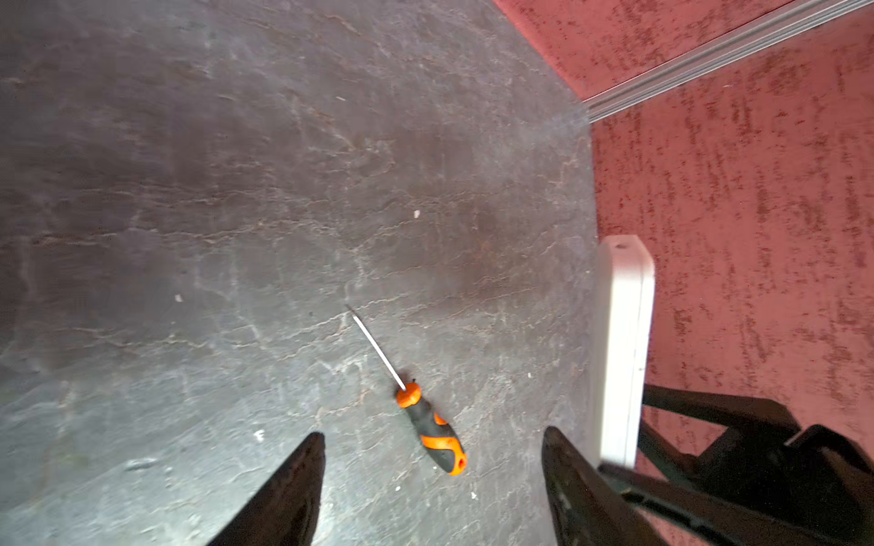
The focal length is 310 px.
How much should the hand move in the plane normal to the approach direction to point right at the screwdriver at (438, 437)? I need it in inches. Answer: 0.2 in right, then 4.8 in down.
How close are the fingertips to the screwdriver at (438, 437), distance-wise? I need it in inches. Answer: 6.1 in.
